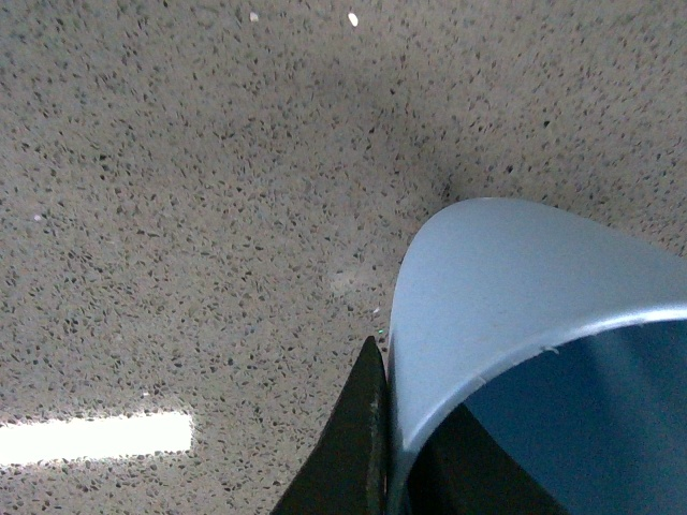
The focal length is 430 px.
farther item, point [238, 275] vs point [648, 466] ... point [238, 275]
point [196, 439] distance to camera (centimetres) ... 20
measured depth of point [59, 130] (centimetres) ... 17
proximity winner point [96, 101] vs point [619, 201] ... point [96, 101]
distance camera to point [354, 212] (centimetres) ... 19
